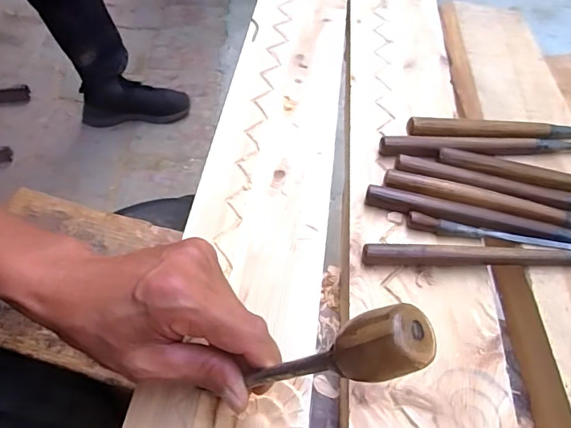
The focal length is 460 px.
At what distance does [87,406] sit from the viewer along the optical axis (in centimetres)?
44.3

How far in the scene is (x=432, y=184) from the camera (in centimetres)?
41.3

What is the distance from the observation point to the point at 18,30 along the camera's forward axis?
4.979ft

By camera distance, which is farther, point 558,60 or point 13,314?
point 558,60

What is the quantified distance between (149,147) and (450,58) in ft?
2.958

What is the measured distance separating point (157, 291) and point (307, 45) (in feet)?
1.304

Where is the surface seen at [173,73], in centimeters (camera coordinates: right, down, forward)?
(-34.6, -43.2, 144.1)

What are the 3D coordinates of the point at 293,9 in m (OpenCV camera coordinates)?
(0.010, -0.259, 0.592)

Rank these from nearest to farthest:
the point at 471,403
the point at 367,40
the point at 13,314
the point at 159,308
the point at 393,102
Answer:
the point at 159,308, the point at 471,403, the point at 13,314, the point at 393,102, the point at 367,40

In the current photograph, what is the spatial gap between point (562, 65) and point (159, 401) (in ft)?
1.976

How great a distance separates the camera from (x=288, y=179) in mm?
426

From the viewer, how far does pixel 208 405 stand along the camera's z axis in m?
0.310

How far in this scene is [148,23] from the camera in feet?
5.202

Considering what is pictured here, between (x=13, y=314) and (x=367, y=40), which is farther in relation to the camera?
(x=367, y=40)

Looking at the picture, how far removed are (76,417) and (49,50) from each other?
4.724 feet

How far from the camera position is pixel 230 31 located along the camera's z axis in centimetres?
153.8

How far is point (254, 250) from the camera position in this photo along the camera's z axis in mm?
380

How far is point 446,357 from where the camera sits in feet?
1.107

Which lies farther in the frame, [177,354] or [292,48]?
[292,48]

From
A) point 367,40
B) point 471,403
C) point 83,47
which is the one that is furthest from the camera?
point 83,47

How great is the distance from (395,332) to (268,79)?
0.399 m

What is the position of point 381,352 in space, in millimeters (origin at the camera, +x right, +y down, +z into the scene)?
(36, 52, 170)

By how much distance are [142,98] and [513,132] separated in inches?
41.48
